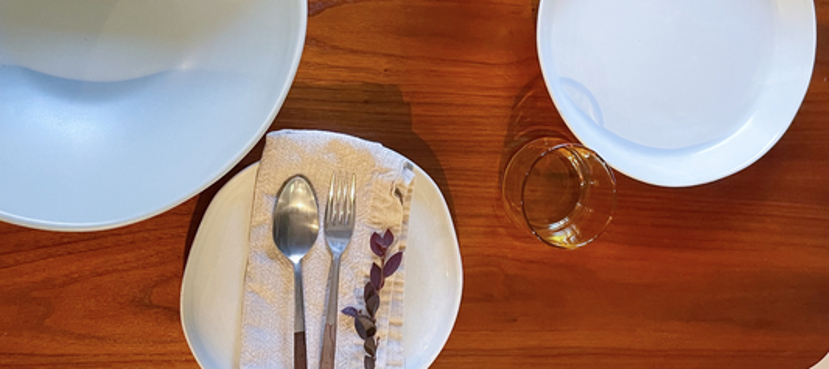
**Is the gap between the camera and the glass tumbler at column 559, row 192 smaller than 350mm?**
no

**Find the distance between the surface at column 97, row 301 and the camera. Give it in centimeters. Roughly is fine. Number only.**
40

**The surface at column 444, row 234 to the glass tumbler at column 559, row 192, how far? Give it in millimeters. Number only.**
92

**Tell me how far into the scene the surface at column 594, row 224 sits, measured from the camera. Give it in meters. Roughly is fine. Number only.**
0.44

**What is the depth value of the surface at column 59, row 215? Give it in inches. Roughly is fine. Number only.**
12

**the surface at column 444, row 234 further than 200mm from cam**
yes

